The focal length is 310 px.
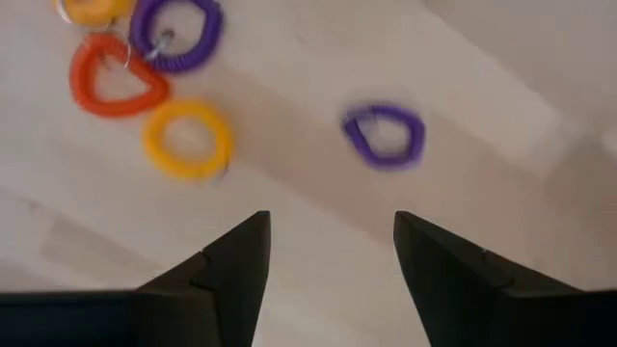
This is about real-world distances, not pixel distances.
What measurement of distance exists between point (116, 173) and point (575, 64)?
31.6 centimetres

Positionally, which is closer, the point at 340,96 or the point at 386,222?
the point at 340,96

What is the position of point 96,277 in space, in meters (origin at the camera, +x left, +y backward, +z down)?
(0.149, -0.220, 0.074)

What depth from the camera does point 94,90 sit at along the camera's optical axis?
7.37 inches

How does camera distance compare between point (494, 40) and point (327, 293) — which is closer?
point (494, 40)

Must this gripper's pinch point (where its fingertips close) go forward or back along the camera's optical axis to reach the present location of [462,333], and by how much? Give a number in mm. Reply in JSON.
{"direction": "back", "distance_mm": 39}

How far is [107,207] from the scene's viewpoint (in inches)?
8.20

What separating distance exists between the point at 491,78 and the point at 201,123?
194 mm

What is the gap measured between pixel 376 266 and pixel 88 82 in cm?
22.7

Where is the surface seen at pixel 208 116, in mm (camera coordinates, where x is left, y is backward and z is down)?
(62, -198, -36)

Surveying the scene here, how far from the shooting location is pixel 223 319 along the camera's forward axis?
0.061 metres

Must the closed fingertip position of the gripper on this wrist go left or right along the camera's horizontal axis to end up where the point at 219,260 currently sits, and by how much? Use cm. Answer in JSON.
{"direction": "left", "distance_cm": 3.0}

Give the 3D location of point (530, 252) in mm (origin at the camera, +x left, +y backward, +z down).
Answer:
(-176, -244, 62)

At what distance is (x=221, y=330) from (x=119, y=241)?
0.629 ft

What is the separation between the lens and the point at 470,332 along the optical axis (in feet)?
0.219

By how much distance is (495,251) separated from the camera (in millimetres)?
242

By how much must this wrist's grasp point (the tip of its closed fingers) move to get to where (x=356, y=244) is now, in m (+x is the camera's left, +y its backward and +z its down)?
(-0.026, -0.121, 0.034)

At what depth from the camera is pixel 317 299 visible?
23.9cm

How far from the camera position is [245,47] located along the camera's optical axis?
191 millimetres

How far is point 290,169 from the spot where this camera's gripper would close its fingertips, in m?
0.107

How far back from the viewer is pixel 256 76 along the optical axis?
196mm

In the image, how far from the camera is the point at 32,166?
198 mm

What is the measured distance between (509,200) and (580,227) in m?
0.068

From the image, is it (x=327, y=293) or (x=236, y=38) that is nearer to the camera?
(x=236, y=38)

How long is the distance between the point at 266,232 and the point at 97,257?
18.6 centimetres
